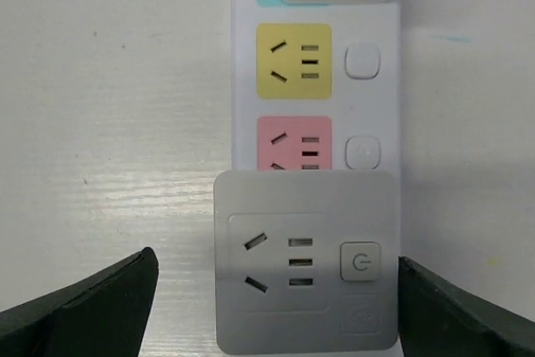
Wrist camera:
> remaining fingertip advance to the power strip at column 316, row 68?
~3.5 inches
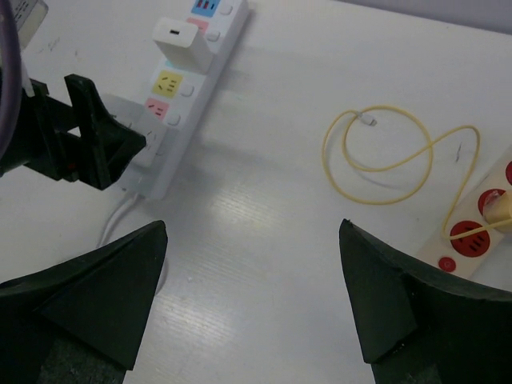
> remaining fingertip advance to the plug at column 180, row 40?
~10.9 inches
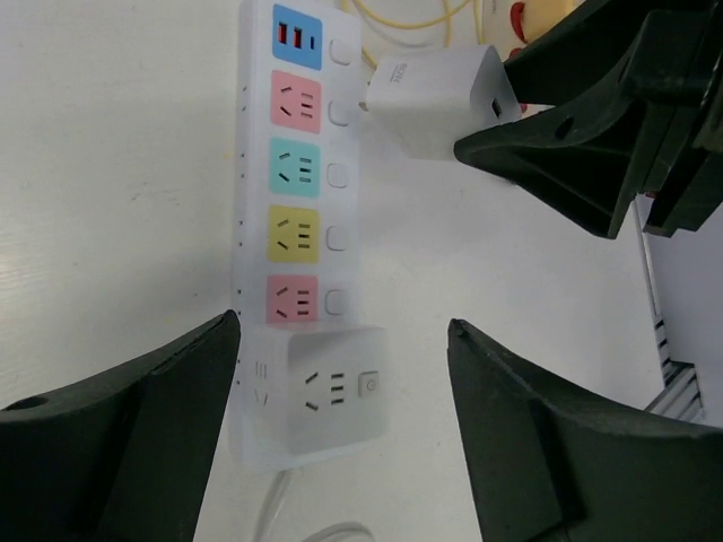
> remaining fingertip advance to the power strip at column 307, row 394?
~0.4 inches
